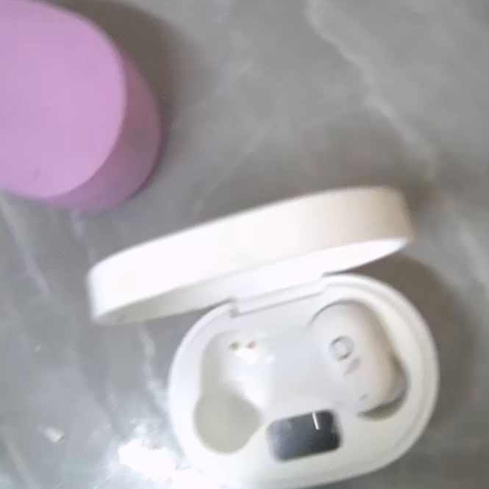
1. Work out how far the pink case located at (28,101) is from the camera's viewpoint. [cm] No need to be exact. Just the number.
11
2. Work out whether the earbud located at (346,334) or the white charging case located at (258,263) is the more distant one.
earbud
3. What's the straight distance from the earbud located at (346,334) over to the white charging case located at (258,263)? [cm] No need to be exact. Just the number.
3
